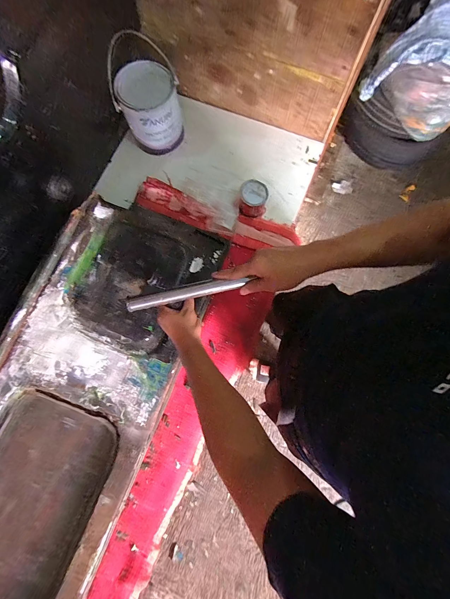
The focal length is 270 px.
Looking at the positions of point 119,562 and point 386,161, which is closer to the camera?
point 119,562

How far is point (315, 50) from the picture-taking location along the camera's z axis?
0.581 m

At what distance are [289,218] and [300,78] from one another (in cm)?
32.2

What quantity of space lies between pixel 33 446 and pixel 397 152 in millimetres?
1882

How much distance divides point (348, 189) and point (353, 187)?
0.118ft

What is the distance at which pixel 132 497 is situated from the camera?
1.923 feet

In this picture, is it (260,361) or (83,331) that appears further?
(260,361)

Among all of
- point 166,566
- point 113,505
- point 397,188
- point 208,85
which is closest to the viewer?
point 113,505

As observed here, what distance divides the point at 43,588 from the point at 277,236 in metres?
0.878

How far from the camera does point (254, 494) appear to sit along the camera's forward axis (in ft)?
1.016

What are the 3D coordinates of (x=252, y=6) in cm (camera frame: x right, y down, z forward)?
(5.6, -60.5, 55.3)

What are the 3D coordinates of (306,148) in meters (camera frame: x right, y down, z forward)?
(0.234, -0.437, 0.773)

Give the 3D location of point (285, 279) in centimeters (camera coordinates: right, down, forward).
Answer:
(9.2, -3.1, 40.2)

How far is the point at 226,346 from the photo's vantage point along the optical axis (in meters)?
0.657

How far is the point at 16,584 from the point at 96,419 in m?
0.318

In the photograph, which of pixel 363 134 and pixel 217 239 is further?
pixel 363 134

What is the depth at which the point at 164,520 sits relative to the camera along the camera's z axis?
60.0 centimetres

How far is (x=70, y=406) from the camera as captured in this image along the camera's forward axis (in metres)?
0.575

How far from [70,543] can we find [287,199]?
0.922m

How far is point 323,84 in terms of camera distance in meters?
0.636

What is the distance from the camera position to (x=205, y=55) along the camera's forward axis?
68.4cm

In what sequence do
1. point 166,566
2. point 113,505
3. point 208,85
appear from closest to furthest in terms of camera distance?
point 113,505, point 208,85, point 166,566

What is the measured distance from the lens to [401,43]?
1.027 metres
